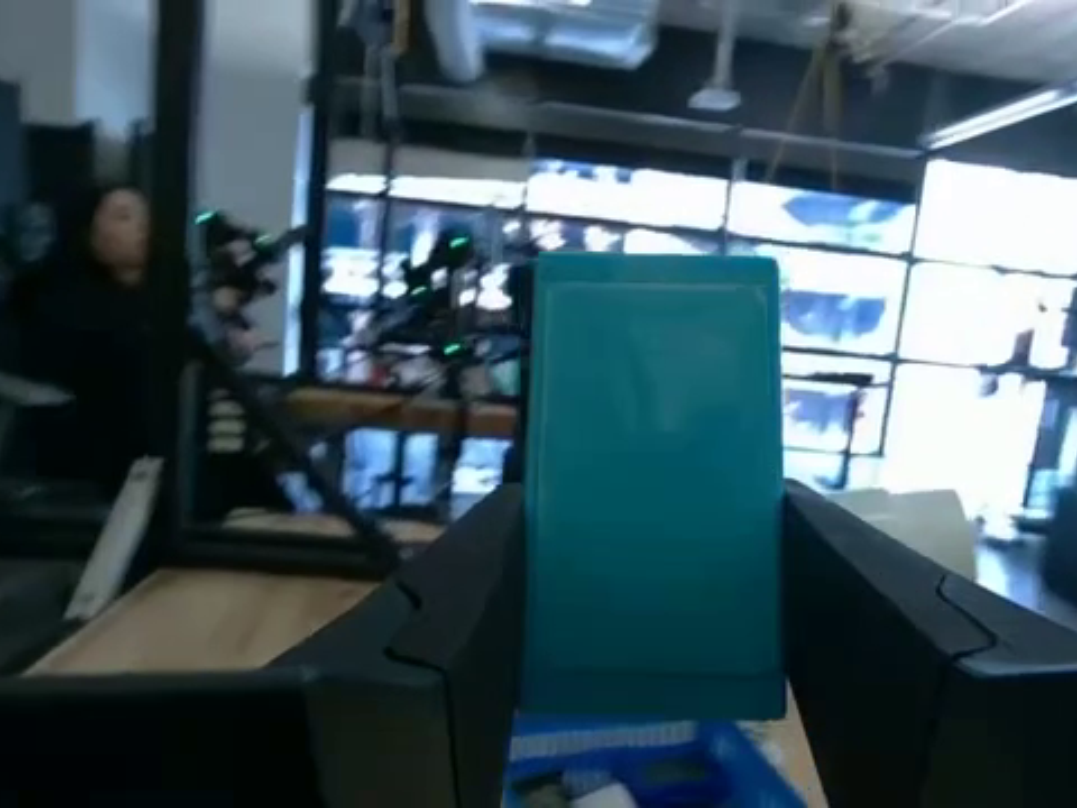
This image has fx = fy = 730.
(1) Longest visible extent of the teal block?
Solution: 62 millimetres
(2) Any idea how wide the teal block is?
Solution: 34 millimetres
